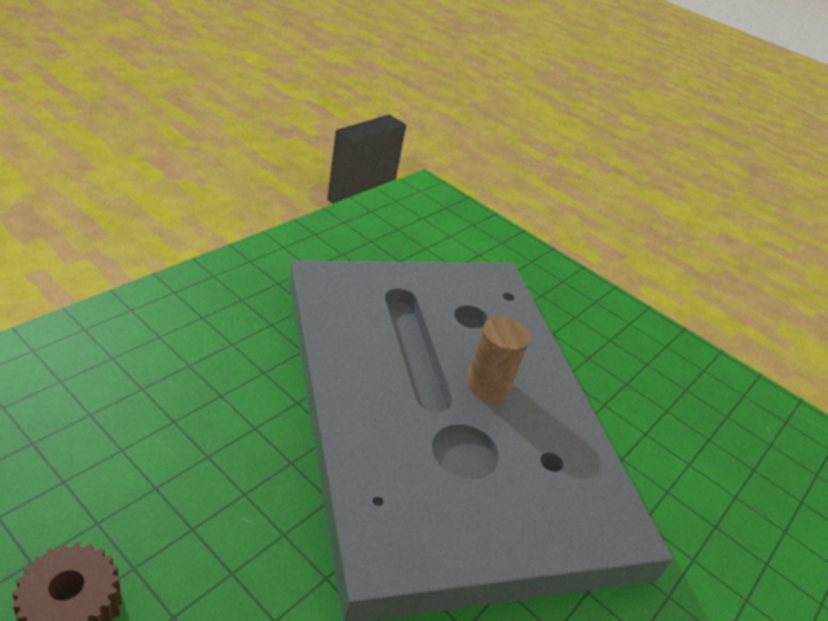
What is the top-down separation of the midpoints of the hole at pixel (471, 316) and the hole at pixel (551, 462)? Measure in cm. 10 centimeters
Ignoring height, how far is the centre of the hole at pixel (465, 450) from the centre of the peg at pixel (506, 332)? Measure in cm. 4 centimeters
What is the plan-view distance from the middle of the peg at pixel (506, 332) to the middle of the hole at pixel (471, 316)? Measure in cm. 5 centimeters
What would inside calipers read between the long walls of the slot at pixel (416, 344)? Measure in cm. 2 centimeters
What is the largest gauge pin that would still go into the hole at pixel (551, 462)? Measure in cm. 1 centimeter
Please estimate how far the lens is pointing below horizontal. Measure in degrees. 39 degrees
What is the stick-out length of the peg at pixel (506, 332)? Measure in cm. 3 centimeters
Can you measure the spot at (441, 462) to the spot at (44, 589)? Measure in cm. 15 centimeters
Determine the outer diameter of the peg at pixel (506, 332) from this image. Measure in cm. 2 centimeters
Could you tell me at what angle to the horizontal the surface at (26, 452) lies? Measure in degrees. 0 degrees
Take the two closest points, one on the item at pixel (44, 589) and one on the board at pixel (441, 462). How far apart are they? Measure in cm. 8 centimeters
